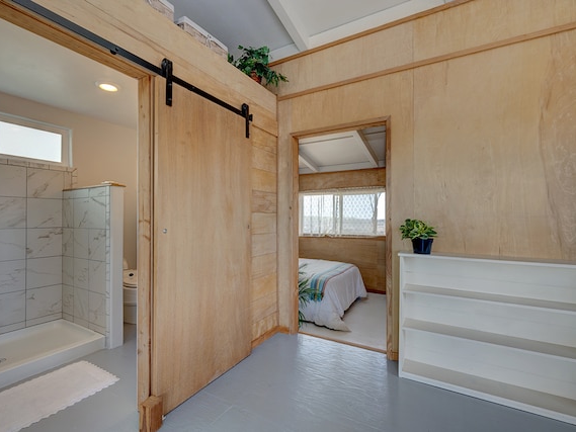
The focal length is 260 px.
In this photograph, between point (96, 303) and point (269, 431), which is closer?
point (269, 431)

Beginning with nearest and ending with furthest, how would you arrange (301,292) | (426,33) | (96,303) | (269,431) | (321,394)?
(269,431) → (321,394) → (426,33) → (96,303) → (301,292)

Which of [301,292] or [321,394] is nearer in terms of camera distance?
[321,394]

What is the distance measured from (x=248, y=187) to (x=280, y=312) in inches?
54.2

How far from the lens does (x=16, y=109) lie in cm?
259

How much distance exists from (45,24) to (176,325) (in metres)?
1.63

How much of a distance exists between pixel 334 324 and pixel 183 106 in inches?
107

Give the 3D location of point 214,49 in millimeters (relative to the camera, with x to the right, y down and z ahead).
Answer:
(-586, -1314, 2035)

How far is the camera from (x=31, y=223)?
2.61 metres

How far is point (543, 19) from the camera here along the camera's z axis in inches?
70.5

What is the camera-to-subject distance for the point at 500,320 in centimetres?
188

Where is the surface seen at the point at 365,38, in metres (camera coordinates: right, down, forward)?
(0.68, -1.55, 2.31)

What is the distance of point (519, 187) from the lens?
1.83 meters

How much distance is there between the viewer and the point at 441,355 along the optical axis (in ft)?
6.64

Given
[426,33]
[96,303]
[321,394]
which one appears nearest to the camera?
[321,394]

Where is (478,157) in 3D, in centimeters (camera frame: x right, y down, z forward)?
(138, -43, 195)

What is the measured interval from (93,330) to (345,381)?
2.39m

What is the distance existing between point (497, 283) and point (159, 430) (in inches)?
91.7

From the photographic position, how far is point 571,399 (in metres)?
1.68

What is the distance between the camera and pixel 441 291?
193 centimetres

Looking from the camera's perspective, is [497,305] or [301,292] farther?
[301,292]

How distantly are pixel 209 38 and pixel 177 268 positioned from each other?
1722mm

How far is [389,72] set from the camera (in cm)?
222
